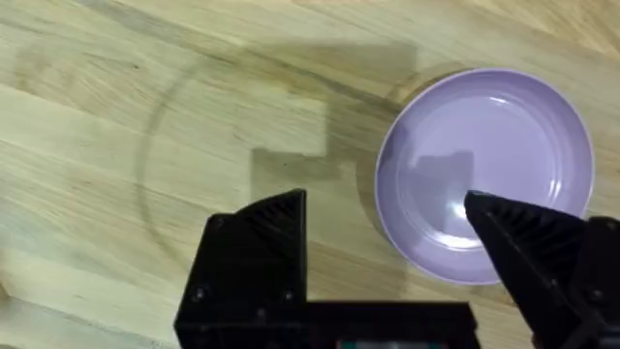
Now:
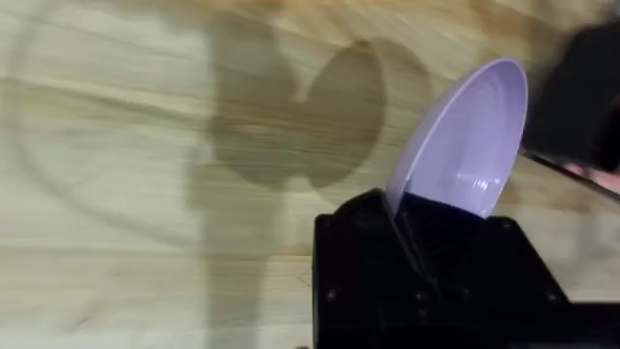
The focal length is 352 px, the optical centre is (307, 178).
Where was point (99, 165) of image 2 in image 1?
[315, 149]
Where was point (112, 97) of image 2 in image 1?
[345, 81]
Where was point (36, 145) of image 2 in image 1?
[266, 120]
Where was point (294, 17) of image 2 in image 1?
[558, 14]
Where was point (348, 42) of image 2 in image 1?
out of view
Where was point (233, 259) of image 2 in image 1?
[424, 285]
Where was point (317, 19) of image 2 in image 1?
[586, 18]
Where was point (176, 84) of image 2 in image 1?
[410, 76]
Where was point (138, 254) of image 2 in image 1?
[327, 252]
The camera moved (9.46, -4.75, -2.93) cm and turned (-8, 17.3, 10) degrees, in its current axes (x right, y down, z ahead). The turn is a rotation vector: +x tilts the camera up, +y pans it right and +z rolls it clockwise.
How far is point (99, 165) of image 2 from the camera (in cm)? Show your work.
In image 1: (315, 149)
Lens distortion: small
Without the rotation = (315, 149) rotated by (8, -17.3, -10) degrees = (195, 105)
Disparity in x = 195 - 99 = 96 px
Pixels from centre = 195 - 307 = -112 px
Depth = (focal length × move right - pixels from centre × move ahead) / disparity = (352 × 9.46 - (-112) × (-2.93)) / 96 = (3329.92 - 328.16) / 96 = 3001.76 / 96 = 31.3 cm
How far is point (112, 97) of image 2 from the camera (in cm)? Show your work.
In image 1: (345, 81)
Lens distortion: small
Without the rotation = (345, 81) rotated by (8, -17.3, -10) degrees = (214, 27)
Disparity in x = 214 - 112 = 102 px
Pixels from centre = 214 - 307 = -93 px
Depth = (focal length × move right - pixels from centre × move ahead) / disparity = (352 × 9.46 - (-93) × (-2.93)) / 102 = (3329.92 - 272.49) / 102 = 3057.43 / 102 = 30.0 cm
